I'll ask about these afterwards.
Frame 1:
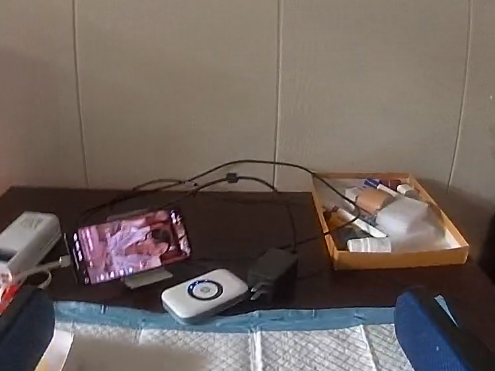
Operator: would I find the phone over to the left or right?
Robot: Left.
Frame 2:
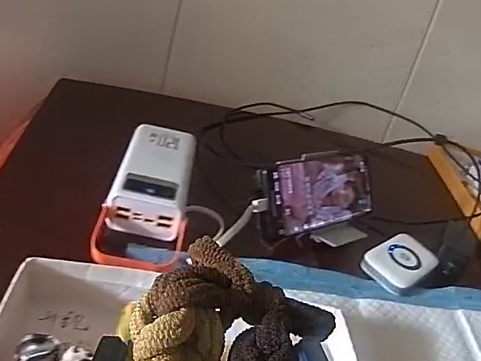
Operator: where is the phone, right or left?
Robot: Right.
